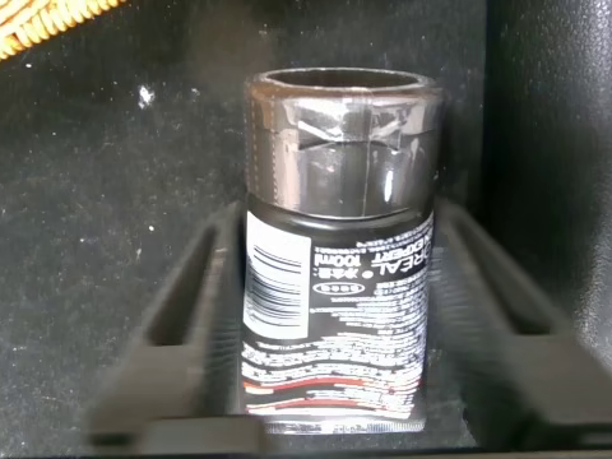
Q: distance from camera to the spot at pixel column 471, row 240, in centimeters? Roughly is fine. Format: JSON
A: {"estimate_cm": 10}
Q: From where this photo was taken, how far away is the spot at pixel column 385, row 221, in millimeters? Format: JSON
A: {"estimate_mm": 90}
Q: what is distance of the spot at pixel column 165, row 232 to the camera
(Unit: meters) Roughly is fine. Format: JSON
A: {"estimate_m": 0.13}
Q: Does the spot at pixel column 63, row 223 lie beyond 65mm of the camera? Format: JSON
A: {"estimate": true}
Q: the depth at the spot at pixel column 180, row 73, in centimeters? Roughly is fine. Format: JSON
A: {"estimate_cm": 12}
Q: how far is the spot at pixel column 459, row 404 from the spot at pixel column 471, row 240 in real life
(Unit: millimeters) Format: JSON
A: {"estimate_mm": 88}
